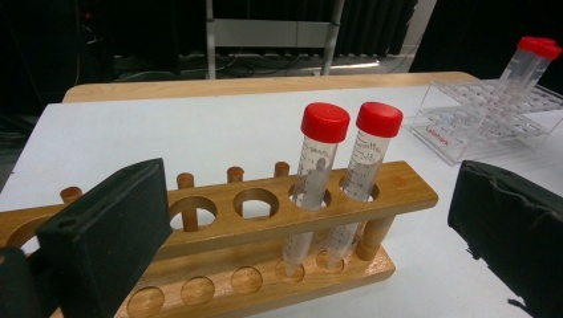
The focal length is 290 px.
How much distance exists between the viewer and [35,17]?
40.25 inches

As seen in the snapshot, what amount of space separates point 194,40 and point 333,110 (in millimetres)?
2170

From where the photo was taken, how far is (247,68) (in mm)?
2015

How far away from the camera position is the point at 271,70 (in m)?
2.04

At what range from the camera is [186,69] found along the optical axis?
6.339 ft

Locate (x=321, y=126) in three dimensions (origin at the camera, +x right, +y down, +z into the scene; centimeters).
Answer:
(1.7, -1.4, 12.4)

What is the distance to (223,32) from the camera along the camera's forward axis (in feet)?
5.30

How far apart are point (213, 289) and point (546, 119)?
0.57 meters

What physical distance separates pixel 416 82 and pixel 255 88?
335mm

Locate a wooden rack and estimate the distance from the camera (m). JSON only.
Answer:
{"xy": [266, 225], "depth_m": 0.134}

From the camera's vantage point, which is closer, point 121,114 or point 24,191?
point 24,191

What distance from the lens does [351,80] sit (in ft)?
1.84

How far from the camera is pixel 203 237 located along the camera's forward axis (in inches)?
4.95

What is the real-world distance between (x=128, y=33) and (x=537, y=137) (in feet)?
6.18

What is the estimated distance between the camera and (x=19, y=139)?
118.6cm

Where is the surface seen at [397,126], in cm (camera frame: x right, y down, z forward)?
(5.6, -1.6, 13.8)

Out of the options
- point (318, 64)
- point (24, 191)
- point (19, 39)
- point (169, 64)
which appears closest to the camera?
point (24, 191)

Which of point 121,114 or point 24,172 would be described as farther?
point 121,114
